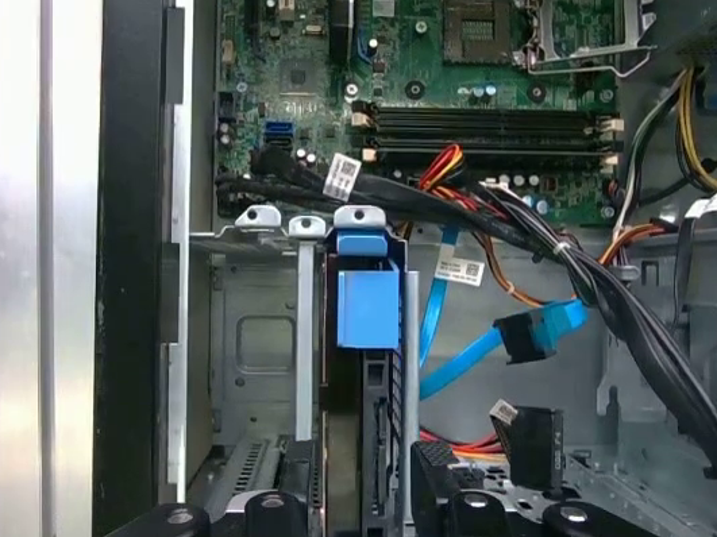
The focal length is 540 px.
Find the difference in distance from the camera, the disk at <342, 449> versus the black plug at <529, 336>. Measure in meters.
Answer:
~0.031 meters
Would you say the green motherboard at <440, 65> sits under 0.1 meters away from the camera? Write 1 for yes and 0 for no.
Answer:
0
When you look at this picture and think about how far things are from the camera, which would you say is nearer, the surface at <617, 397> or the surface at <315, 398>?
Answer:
the surface at <315, 398>
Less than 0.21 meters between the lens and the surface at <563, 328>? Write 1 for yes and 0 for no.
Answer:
1
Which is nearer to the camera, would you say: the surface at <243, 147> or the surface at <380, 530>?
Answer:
the surface at <380, 530>
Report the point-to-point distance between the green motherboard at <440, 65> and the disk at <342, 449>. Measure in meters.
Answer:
~0.243 meters
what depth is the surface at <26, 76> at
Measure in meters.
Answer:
~0.328 meters
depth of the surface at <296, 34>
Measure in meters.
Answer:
~0.322 meters
